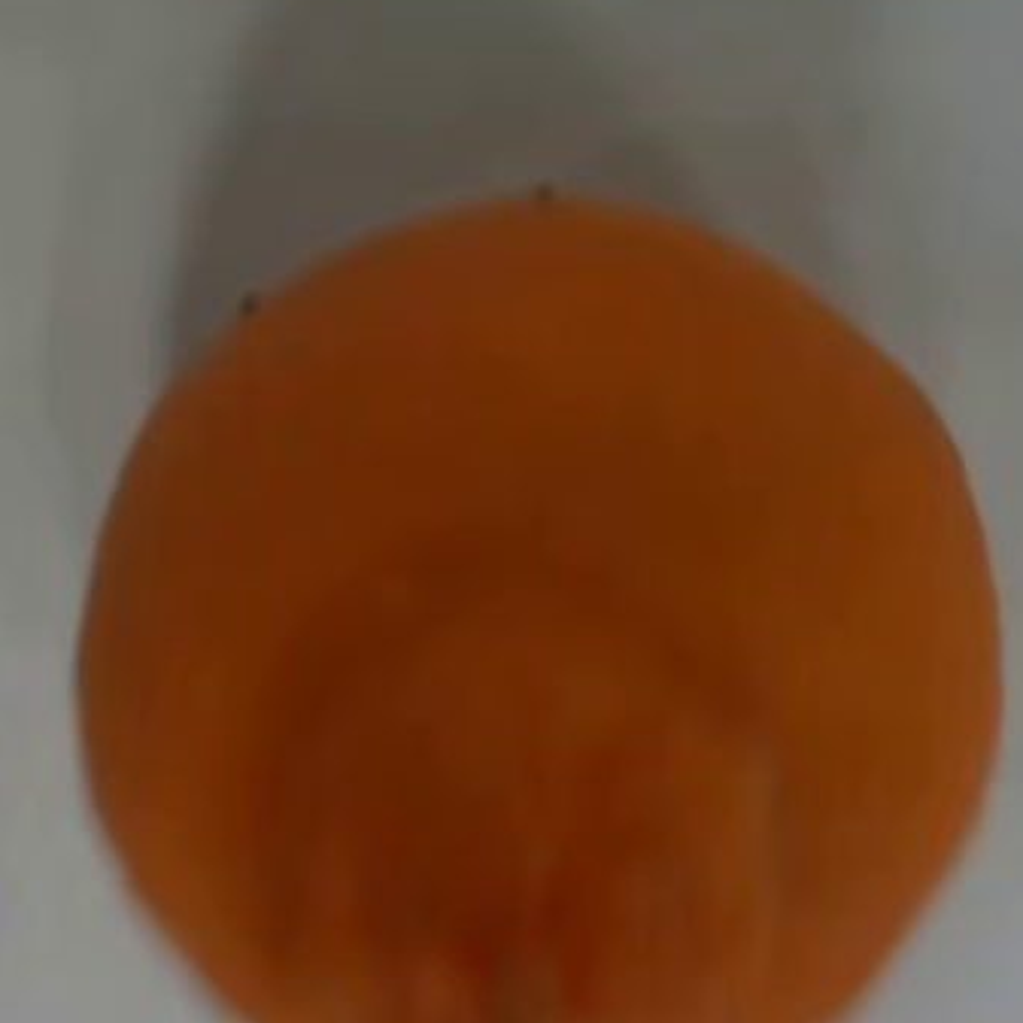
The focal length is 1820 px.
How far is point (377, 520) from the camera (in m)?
0.146
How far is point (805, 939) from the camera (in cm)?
14.9
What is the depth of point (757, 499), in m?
0.152
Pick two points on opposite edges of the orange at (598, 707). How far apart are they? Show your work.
Actual size ~ 8.2 cm
Endpoints: (165, 395), (906, 930)
Size in the image = sqrt((906 - 165)**2 + (930 - 395)**2) = 914 px
